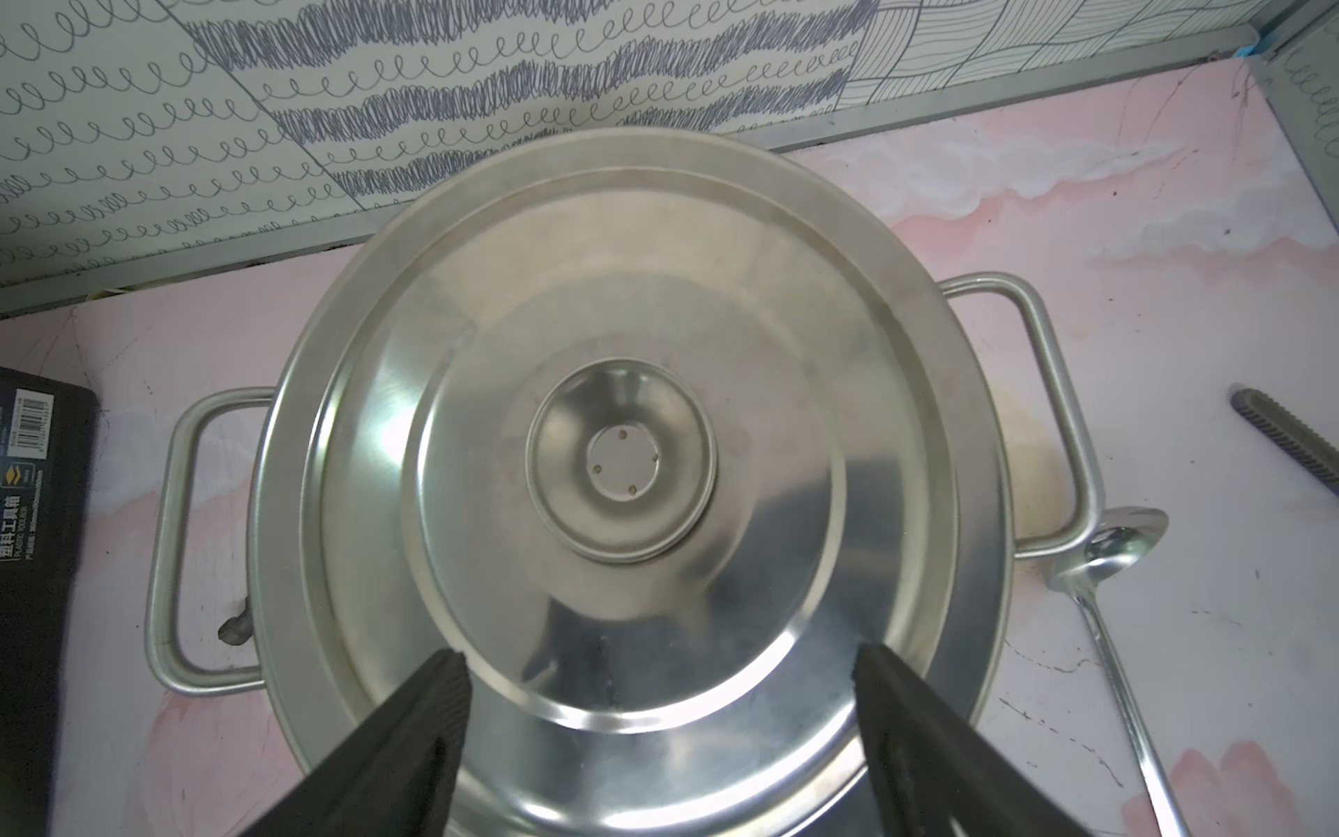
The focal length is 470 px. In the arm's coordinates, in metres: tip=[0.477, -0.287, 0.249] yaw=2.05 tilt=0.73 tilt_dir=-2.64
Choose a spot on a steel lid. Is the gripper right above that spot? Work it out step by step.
Steel lid: pixel (634, 457)
Where the gripper would land: (668, 583)
Gap right in the image ≈ -0.010 m
Gap up in the image ≈ 0.049 m
Image right, in the arm's axes = (cos(yaw), sin(yaw)) = (cos(2.05), sin(2.05)) = (-0.461, 0.887)
Image up, in the arm's axes = (-sin(yaw), cos(yaw)) = (-0.887, -0.461)
Move = gap right × image right + gap up × image up = -0.010 × (-0.461, 0.887) + 0.049 × (-0.887, -0.461) = (-0.039, -0.031) m
New position = tip + move = (0.477, -0.287) + (-0.039, -0.031) = (0.438, -0.318) m
Length of the move = √((-0.039)² + (-0.031)²) = 0.050 m
Lined up (within 0.02 m)? 0.050 ≥ 0.02, so no
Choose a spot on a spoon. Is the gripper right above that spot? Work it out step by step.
Spoon: pixel (1132, 527)
Where the gripper would land: (668, 583)
Gap right in the image ≈ 0.281 m
Gap up in the image ≈ 0.031 m
Image right, in the arm's axes = (cos(yaw), sin(yaw)) = (cos(2.05), sin(2.05)) = (-0.461, 0.887)
Image up, in the arm's axes = (-sin(yaw), cos(yaw)) = (-0.887, -0.461)
Move = gap right × image right + gap up × image up = 0.281 × (-0.461, 0.887) + 0.031 × (-0.887, -0.461) = (-0.157, 0.235) m
New position = tip + move = (0.477, -0.287) + (-0.157, 0.235) = (0.320, -0.052) m
Length of the move = √((-0.157)² + 0.235²) = 0.283 m
Lined up (within 0.02 m)? 0.283 ≥ 0.02, so no
